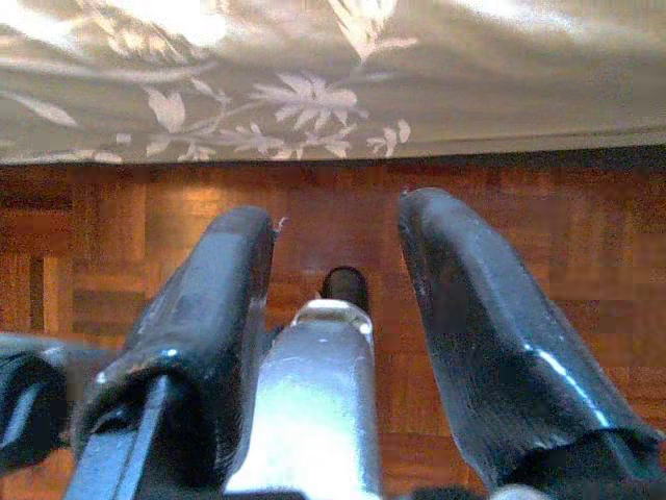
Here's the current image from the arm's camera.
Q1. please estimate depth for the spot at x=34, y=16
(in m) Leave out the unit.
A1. 0.254

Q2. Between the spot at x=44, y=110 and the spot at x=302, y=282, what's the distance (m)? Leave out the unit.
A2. 0.419

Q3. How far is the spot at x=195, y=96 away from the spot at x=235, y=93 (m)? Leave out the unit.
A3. 0.033

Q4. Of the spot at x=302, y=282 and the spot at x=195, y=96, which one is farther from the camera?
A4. spot at x=302, y=282

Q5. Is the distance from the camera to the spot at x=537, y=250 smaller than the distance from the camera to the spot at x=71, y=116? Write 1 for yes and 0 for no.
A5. 0

